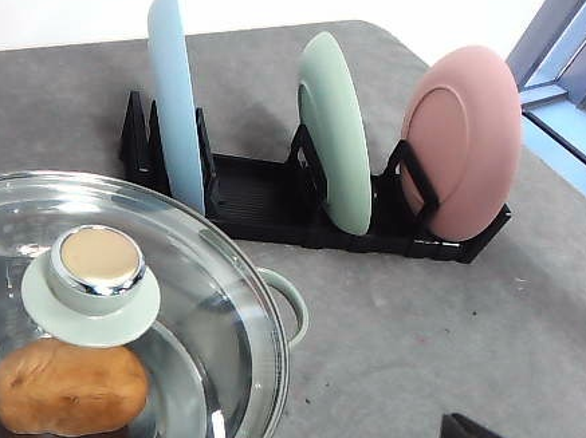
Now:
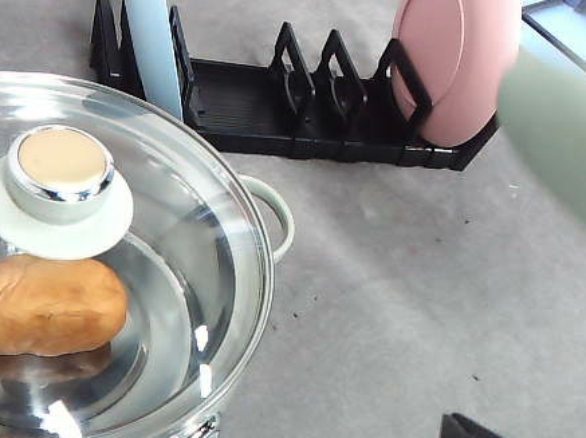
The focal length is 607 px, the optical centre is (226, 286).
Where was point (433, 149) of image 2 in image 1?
[441, 242]
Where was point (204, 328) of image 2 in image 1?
[220, 414]
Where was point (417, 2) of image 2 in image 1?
[424, 108]
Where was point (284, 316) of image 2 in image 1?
[297, 402]
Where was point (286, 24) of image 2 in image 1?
[302, 126]
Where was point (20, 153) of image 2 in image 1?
[62, 250]
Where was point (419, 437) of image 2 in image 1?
out of view
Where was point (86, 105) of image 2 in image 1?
[120, 201]
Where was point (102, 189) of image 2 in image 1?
[134, 284]
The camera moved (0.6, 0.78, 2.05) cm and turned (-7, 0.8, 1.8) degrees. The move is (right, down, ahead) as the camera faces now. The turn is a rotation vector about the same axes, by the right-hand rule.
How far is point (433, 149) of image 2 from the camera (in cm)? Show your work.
In image 1: (441, 242)
Lens distortion: small
With the camera's turn undone = (441, 242) rotated by (7, -0.8, -1.8) degrees = (432, 160)
Parallax in y = 160 − 149 = 11 px
Pixels from centre = 160 − 286 = -126 px
Depth = (focal length × move down − pixels from centre × move ahead) / parallax = (607 × 0.78 − (-126) × 2.05) / 11 = (473.46 − (-258.3)) / 11 = 731.76 / 11 = 66.5 cm
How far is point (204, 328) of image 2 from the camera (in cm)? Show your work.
In image 1: (220, 414)
Lens distortion: small
With the camera's turn undone = (220, 414) rotated by (7, -0.8, -1.8) degrees = (214, 338)
Parallax in x = 214 − 204 = 10 px
Pixels from centre = 214 − 226 = -12 px
Depth = (focal length × move right − pixels from centre × move ahead) / parallax = (607 × 0.6 − (-12) × 2.05) / 10 = (364.2 − (-24.6)) / 10 = 388.8 / 10 = 38.9 cm
